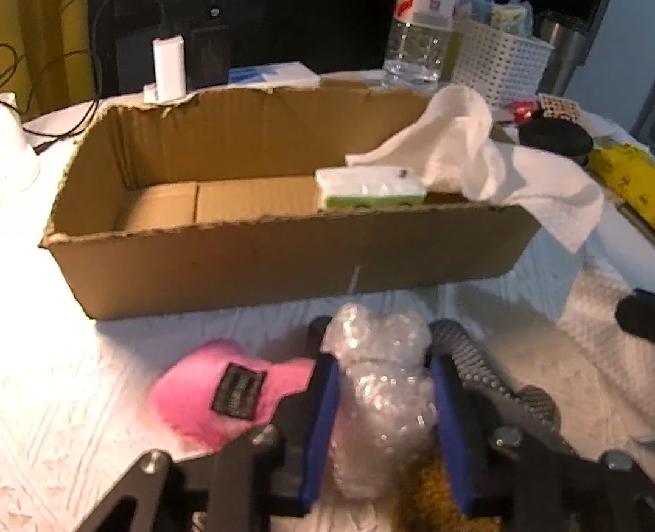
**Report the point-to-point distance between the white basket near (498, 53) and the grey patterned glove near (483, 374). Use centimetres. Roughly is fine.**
42

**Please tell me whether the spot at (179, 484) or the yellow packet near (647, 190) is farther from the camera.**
yellow packet near (647, 190)

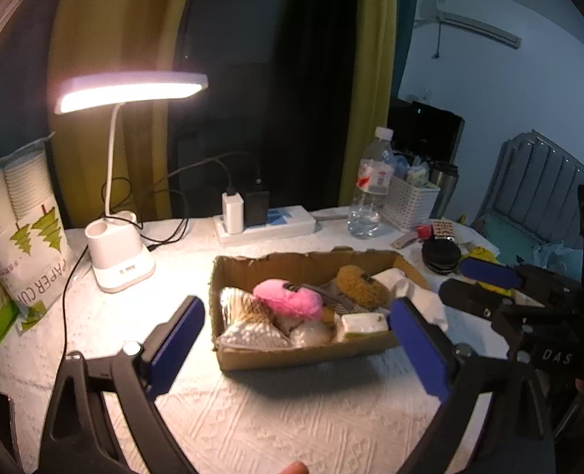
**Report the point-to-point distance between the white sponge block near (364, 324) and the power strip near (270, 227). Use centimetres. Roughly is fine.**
26

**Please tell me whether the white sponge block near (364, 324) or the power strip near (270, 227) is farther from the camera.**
power strip

